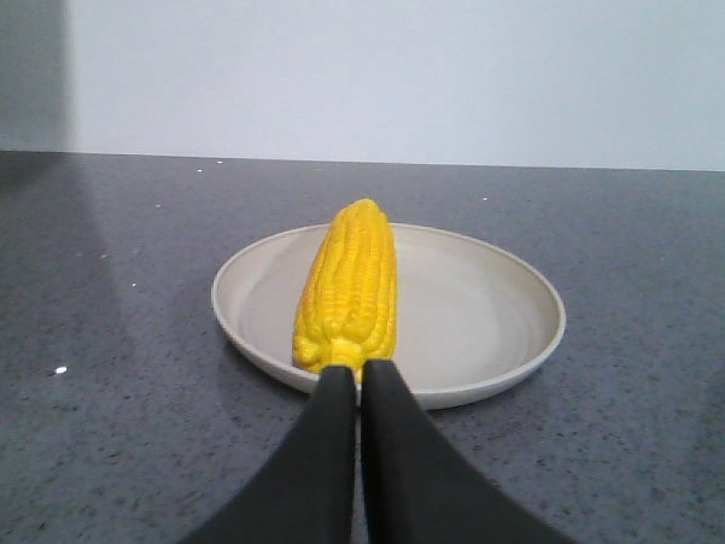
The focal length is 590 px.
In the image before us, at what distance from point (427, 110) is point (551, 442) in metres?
0.448

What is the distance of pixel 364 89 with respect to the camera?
629 mm

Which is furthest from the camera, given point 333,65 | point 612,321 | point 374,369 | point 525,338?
point 333,65

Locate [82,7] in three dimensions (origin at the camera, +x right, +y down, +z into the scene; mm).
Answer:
(-277, -262, 585)

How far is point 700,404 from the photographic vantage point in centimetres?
30.2

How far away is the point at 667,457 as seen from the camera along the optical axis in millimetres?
266

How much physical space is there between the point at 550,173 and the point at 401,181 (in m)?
0.175

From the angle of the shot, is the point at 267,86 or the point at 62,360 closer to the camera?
the point at 62,360

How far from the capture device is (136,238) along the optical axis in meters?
0.454

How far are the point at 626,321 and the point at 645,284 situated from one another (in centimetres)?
6.3

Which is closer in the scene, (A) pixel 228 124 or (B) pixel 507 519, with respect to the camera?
(B) pixel 507 519

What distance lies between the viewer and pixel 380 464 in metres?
0.085

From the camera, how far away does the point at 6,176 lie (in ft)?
1.904

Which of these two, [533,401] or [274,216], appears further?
[274,216]

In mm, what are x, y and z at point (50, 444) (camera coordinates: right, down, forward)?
(-132, 73, 255)

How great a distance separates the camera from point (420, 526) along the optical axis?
0.216 ft

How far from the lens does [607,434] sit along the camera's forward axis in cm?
27.7

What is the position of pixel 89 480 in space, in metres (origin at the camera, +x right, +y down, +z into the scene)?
(-0.107, 0.082, 0.239)

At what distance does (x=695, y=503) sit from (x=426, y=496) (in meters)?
0.221

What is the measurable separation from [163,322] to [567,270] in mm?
280

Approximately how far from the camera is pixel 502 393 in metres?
0.298

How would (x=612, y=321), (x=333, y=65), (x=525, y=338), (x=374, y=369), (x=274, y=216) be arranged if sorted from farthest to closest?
(x=333, y=65), (x=274, y=216), (x=612, y=321), (x=525, y=338), (x=374, y=369)

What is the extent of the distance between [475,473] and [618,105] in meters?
0.658
